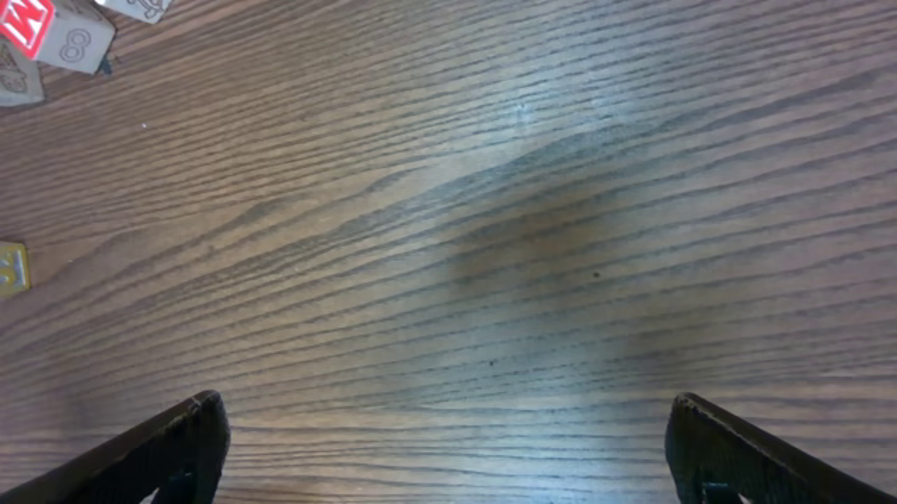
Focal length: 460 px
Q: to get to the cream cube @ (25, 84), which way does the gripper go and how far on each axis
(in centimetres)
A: It needs 23.9 centimetres to the left, 5.0 centimetres up and 19.8 centimetres forward.
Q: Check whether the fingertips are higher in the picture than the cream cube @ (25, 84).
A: No.
